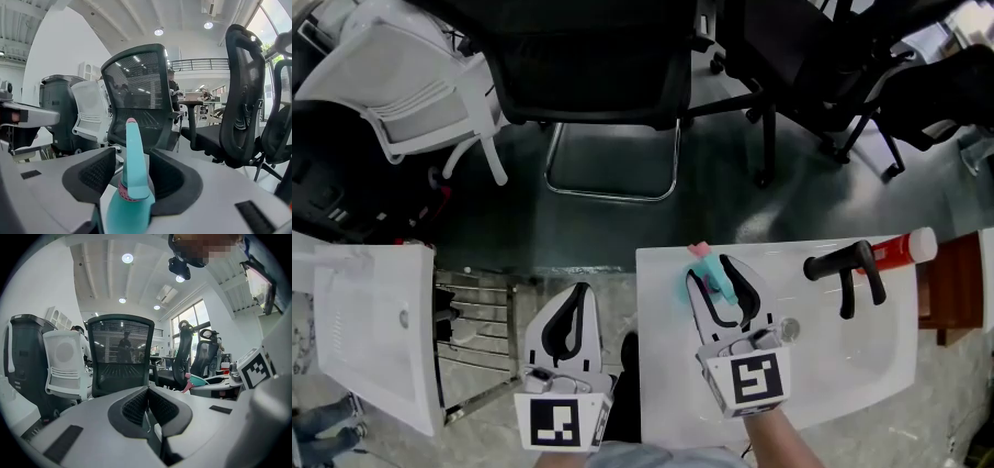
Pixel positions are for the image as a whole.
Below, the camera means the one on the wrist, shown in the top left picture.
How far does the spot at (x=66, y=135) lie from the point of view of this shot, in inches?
31.2 in, roughly.
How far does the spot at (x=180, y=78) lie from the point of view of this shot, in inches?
179.9 in, roughly.
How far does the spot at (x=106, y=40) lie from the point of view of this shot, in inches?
182.8 in, roughly.
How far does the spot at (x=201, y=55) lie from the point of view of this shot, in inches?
158.2 in, roughly.
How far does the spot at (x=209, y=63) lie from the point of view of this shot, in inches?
153.5 in, roughly.
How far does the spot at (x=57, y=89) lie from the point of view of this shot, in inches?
26.9 in, roughly.
